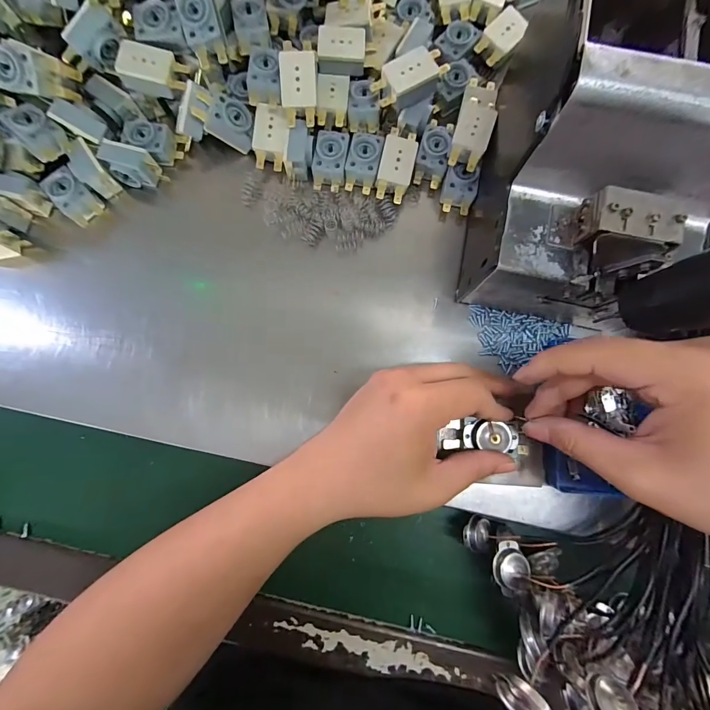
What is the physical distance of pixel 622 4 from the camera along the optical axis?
8.75 inches

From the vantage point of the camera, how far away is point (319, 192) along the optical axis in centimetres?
28.7

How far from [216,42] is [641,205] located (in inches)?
12.33

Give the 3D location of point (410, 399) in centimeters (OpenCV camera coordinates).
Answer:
(3.2, 2.5, 19.7)

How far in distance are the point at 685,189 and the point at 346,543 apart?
31.9cm

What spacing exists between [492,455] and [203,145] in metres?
0.346

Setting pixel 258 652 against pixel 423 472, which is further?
pixel 258 652

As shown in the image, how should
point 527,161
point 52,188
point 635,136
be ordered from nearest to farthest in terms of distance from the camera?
point 635,136
point 527,161
point 52,188

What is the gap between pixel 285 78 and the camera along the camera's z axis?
263 millimetres

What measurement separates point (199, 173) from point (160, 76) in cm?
7.0

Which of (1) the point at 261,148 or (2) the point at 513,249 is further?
(1) the point at 261,148

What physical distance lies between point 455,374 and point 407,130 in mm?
209

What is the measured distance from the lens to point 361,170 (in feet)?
0.930

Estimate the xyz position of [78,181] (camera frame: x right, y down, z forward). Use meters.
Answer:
(-0.223, -0.140, 0.281)

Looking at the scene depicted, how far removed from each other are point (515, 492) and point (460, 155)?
0.262 meters

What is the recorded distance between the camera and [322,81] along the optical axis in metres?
0.289

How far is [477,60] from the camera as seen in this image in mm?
299

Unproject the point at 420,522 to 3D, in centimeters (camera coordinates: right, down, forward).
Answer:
(5.3, 13.5, 28.0)

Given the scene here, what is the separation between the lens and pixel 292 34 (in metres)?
0.290

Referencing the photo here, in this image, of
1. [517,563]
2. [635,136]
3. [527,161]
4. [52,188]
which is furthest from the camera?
[52,188]

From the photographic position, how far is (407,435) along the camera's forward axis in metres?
0.198

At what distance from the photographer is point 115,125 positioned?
291 mm

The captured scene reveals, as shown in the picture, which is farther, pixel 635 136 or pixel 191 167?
pixel 191 167
